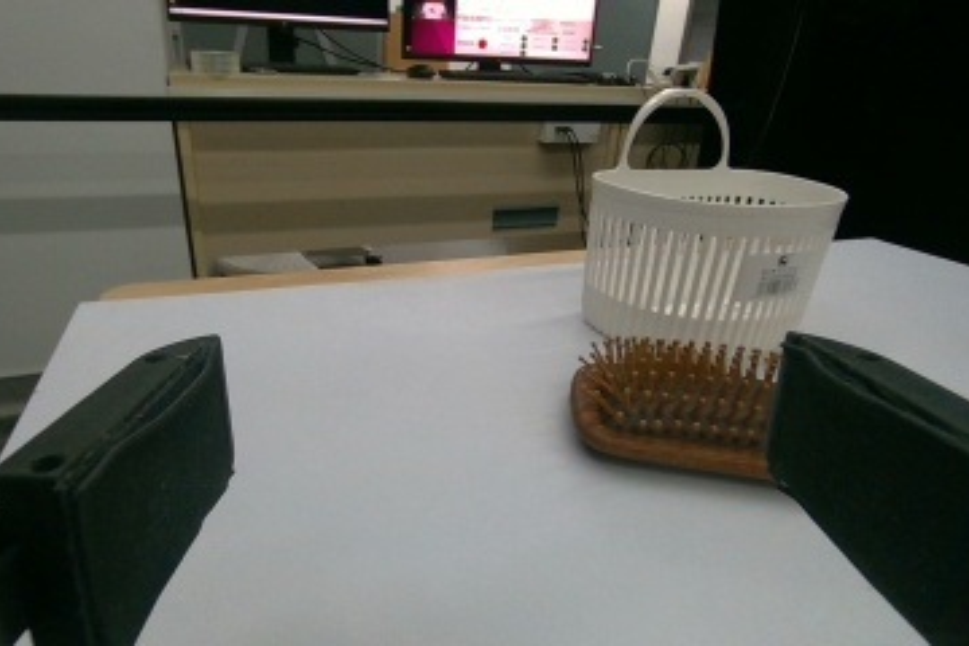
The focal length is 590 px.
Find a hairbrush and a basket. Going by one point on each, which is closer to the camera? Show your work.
Hairbrush: at (674, 397), depth ≈ 26.9 cm
Basket: at (709, 238), depth ≈ 32.8 cm
Compare the depths: 26.9 < 32.8
Closer to the camera: hairbrush
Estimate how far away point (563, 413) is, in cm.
30.6
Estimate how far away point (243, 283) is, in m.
0.532
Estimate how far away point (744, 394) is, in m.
0.269
